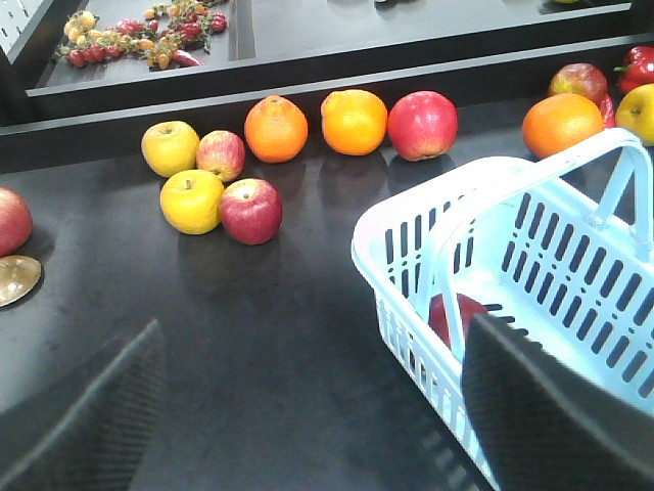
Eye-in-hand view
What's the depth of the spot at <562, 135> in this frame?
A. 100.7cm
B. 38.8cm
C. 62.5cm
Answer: C
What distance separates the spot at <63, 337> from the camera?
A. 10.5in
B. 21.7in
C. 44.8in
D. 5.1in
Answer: B
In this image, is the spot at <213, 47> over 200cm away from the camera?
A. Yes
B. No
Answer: B
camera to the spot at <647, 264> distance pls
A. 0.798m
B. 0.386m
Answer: B
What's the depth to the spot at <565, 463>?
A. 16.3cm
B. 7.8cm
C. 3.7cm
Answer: B
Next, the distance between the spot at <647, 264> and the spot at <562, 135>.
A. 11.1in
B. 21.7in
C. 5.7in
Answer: A
